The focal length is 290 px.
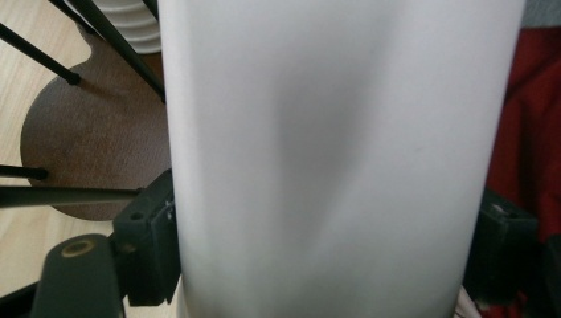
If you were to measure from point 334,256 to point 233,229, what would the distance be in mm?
20

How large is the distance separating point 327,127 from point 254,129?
0.040 ft

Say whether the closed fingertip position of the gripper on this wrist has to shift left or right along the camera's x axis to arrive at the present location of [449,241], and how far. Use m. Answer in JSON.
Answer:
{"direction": "right", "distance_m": 0.024}

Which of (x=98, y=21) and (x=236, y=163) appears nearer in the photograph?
(x=236, y=163)

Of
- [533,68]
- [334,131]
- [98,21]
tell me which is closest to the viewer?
[334,131]

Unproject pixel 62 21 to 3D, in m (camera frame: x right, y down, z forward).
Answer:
(-0.161, -0.101, 0.210)

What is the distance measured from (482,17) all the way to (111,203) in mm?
197

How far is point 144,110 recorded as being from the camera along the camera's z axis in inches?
7.47

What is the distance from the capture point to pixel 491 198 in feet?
0.230

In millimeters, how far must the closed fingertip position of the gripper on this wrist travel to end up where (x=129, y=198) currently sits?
107

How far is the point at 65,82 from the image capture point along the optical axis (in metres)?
0.190

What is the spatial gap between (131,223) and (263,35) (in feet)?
0.160

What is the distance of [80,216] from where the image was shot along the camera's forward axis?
0.578ft

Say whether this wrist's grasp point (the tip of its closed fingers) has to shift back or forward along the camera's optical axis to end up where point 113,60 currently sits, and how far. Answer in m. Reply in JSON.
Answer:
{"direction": "forward", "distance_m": 0.081}

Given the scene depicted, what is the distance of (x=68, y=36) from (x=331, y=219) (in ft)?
0.816

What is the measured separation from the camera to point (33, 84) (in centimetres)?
20.1

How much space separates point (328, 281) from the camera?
0.184 feet

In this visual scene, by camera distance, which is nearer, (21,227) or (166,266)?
(166,266)

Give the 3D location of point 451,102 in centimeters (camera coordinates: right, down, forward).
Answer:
(2.8, -0.9, 4.7)

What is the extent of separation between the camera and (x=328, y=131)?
4.8cm

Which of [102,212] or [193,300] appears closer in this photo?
[193,300]

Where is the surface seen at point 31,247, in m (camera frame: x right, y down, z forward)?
(-0.159, 0.056, 0.182)

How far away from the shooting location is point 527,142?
0.218 metres

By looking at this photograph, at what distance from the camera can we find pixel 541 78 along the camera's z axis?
243 mm

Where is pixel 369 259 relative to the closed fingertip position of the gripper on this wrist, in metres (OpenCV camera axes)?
(0.007, 0.012, -0.059)

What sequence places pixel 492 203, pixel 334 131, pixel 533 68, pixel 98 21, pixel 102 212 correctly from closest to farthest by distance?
pixel 334 131, pixel 492 203, pixel 98 21, pixel 102 212, pixel 533 68

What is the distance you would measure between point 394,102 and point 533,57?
1.108 feet
